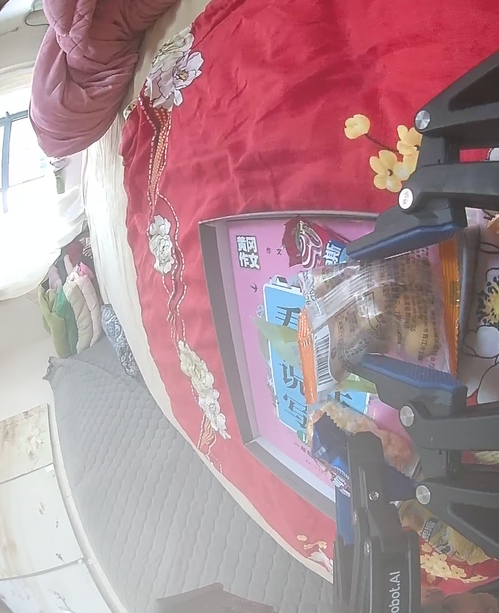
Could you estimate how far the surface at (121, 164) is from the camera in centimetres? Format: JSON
{"value_cm": 55.9}

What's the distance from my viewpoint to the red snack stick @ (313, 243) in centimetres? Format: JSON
{"value_cm": 15.4}

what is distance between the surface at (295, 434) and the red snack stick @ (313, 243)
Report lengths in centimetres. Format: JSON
{"value_cm": 22.6}

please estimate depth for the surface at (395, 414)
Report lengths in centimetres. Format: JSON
{"value_cm": 16.3}

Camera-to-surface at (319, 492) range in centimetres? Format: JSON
{"value_cm": 26.3}

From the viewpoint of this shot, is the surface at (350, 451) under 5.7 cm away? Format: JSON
{"value": false}

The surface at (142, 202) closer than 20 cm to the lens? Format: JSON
{"value": false}

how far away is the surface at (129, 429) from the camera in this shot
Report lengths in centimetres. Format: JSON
{"value_cm": 99.7}

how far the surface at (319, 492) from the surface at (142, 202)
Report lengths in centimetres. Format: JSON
{"value_cm": 50.8}

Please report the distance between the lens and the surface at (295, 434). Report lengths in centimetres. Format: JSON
{"value_cm": 28.5}

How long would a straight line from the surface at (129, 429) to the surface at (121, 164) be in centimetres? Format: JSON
{"value_cm": 98.4}

